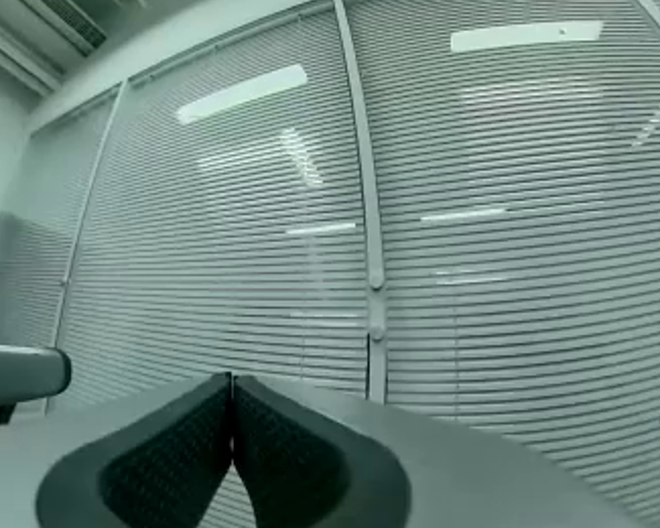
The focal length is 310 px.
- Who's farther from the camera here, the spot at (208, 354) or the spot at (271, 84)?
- the spot at (271, 84)
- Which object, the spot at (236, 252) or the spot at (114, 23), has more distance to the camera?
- the spot at (114, 23)
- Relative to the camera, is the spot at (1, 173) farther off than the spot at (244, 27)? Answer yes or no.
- yes
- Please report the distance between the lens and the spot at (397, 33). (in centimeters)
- roughly 89.1 cm
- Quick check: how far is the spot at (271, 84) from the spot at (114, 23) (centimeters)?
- roughly 200.6 cm
